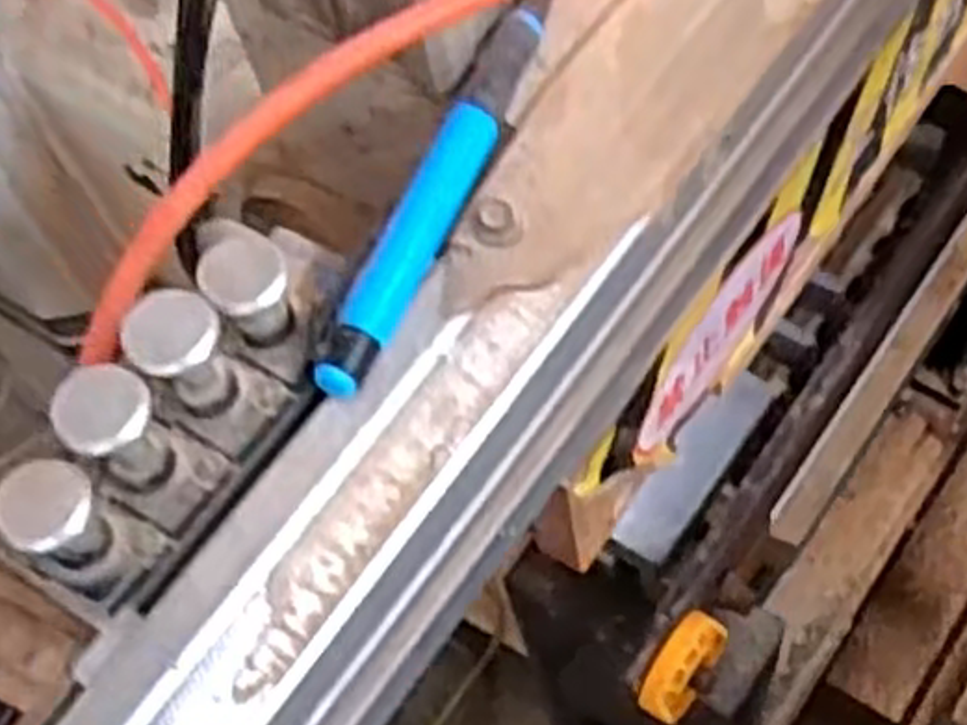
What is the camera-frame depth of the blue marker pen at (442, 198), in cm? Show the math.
Opposite edges: (543, 2), (324, 397)
Real size across the view ≈ 10.3 cm
Apparent size = √((543 - 324)² + (397 - 2)²) = 452 px
Focal length ≈ 1280 px
Depth = focal length × real size / apparent size = 1280 × 10.3 / 452 = 29.2 cm
